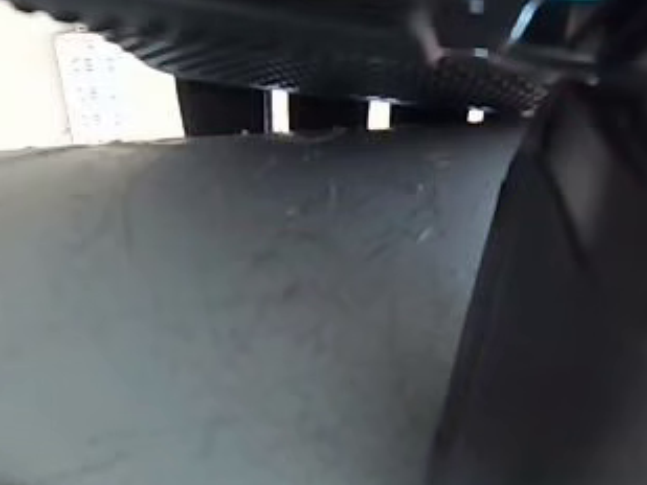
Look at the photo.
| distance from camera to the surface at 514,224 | 0.057 metres. |
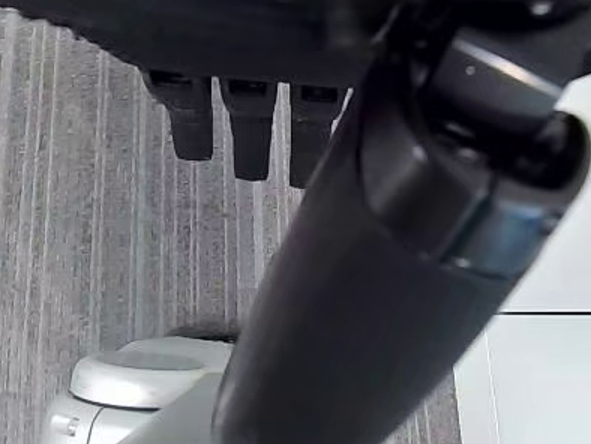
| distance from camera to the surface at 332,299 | 0.061 metres. |
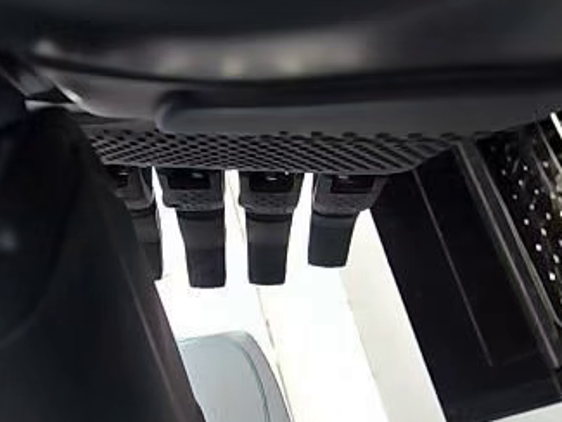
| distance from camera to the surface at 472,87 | 0.060 metres. |
